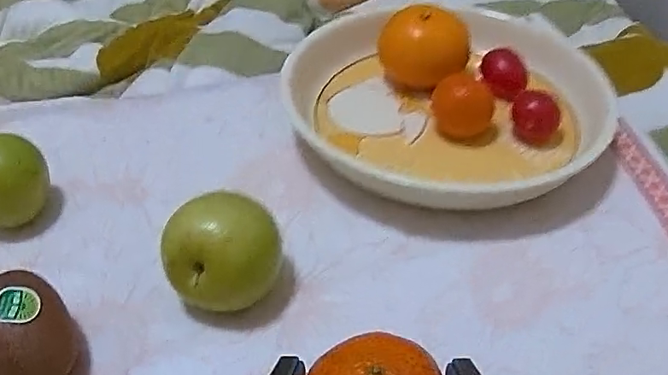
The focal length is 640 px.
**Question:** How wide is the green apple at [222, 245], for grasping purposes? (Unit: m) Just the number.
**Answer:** 0.053

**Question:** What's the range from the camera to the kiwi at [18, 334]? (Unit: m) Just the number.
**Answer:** 0.234

